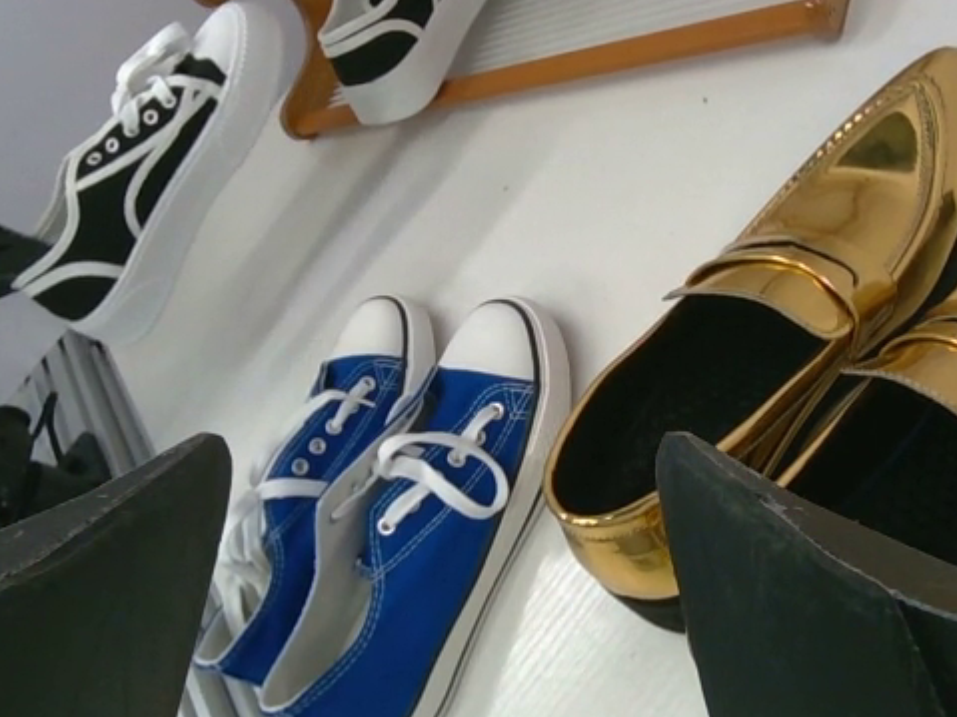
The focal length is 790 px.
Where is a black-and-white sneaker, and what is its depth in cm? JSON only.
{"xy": [192, 98], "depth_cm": 47.8}
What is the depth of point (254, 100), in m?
0.485
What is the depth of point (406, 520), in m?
0.396
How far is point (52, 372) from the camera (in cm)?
86.3
